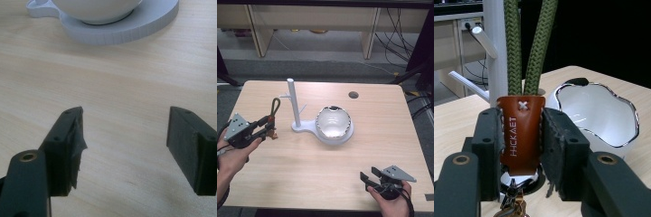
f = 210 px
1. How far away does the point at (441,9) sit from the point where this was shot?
125.9 cm
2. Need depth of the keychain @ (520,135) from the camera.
9.7 cm
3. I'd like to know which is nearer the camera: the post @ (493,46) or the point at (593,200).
the point at (593,200)
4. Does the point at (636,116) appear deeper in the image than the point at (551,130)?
yes
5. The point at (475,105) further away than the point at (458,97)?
no
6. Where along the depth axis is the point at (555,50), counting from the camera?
122.1 cm
